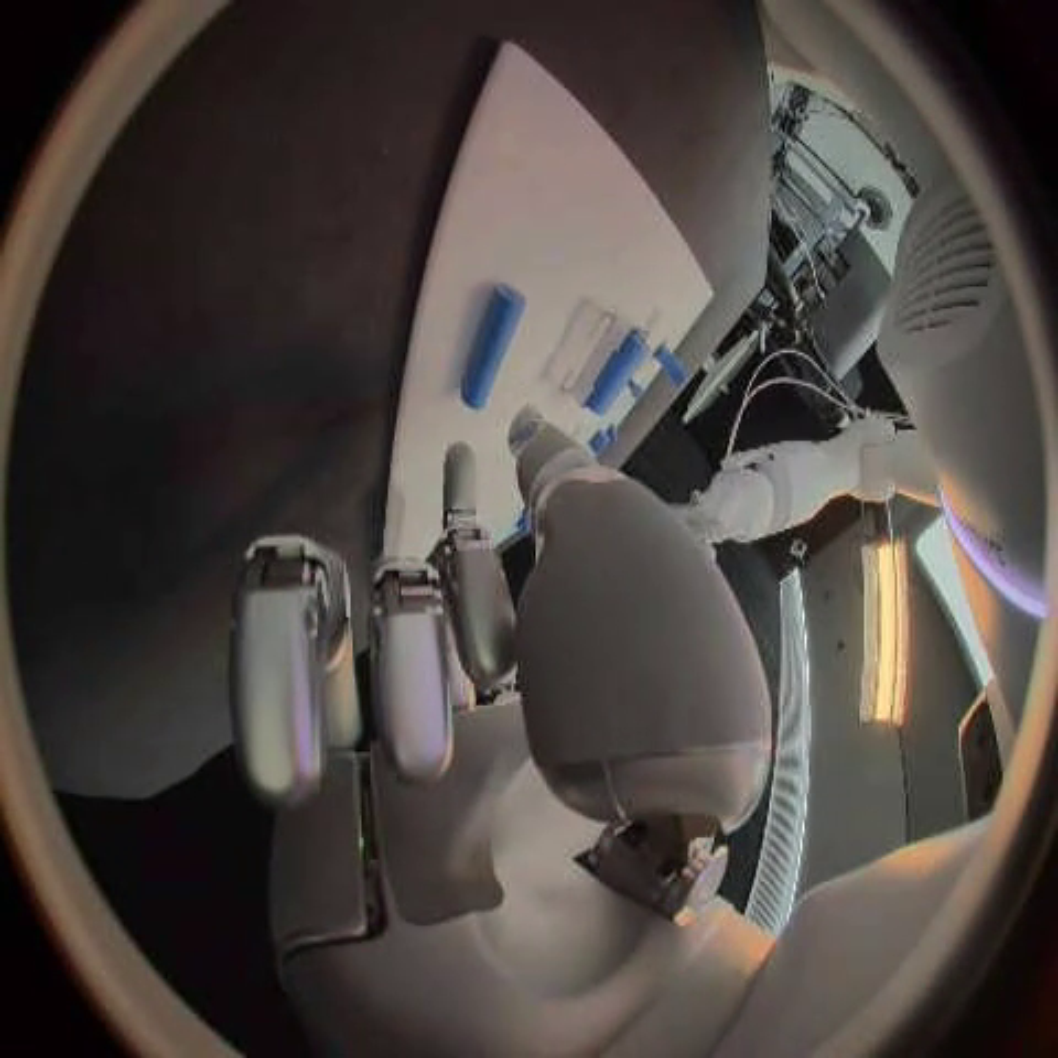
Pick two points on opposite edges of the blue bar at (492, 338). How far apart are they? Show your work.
Real size ≈ 4.7 cm
Edge pixels: (468, 403), (511, 290)
Size in pixels = √((511 - 468)² + (403 - 290)²) = 121 px
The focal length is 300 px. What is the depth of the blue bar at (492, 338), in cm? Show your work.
Distance from the camera = focal length × real size / size in pixels = 300 × 4.7 / 121 = 11.7 cm
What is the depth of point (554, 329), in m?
0.16
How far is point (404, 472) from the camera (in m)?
0.16
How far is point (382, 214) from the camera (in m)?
0.07
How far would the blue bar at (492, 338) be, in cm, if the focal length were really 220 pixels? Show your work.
Distance from the camera = focal length × real size / size in pixels = 220 × 4.7 / 121 = 8.5 cm
